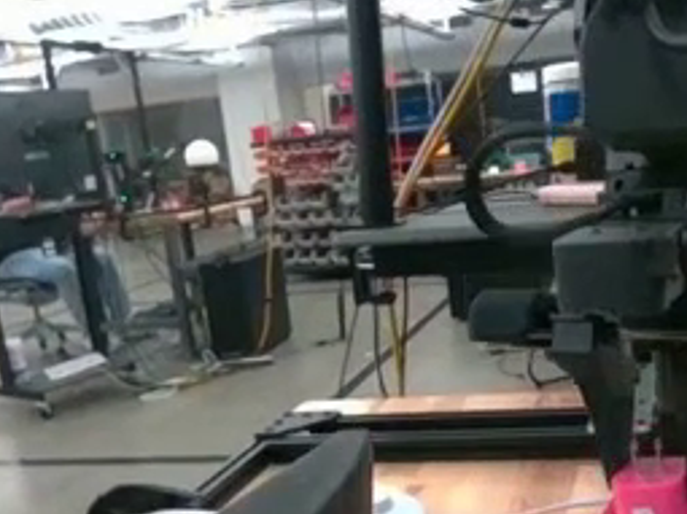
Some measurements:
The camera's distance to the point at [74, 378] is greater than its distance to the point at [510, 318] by 144.0 inches.
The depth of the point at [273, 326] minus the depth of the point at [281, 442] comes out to 151.3 inches.
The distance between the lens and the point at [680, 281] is 13.9 inches.
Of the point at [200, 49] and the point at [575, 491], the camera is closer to the point at [575, 491].
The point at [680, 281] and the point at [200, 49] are 199.3 inches apart.
